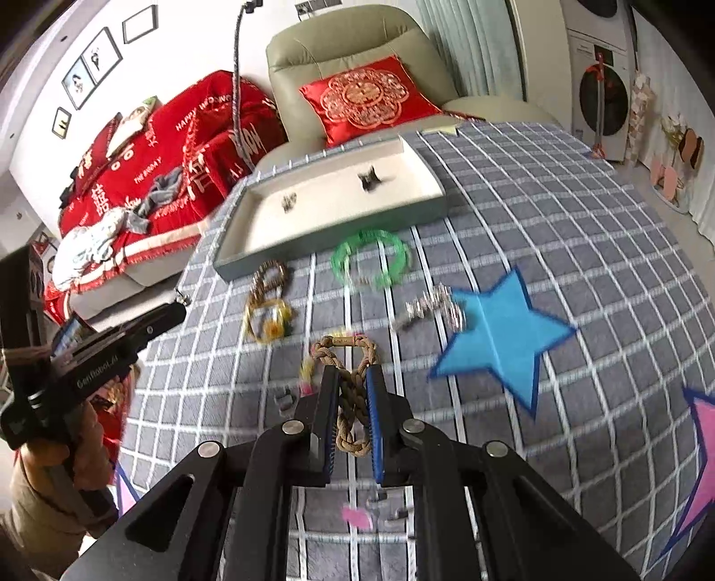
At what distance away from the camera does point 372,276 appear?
266 millimetres

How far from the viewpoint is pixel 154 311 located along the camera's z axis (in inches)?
6.70

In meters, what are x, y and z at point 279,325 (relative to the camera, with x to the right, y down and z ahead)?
(-0.066, 0.019, 0.253)

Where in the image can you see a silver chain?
(431, 308)

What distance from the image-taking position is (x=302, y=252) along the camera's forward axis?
30.9cm

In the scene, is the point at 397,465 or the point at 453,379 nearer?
the point at 397,465

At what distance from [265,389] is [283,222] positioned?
24.3cm

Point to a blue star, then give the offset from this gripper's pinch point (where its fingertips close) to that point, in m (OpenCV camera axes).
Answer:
[496, 339], offset (0.113, -0.010, 0.063)

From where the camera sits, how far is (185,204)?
95.9 centimetres

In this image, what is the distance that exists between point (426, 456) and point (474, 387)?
13.8 cm

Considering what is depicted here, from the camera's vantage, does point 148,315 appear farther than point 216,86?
No

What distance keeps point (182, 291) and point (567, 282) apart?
492 millimetres

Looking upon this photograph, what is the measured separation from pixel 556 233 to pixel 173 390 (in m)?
0.464

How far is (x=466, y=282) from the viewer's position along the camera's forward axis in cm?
23.0

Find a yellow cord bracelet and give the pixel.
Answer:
(267, 322)

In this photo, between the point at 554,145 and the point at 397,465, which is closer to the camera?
the point at 397,465

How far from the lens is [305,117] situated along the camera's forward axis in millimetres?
930

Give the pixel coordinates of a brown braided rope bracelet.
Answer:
(349, 384)

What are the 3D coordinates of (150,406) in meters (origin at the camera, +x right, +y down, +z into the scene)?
(-0.246, 0.126, 0.257)

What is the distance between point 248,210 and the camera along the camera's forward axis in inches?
16.90

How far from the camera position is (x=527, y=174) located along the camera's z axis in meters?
0.296
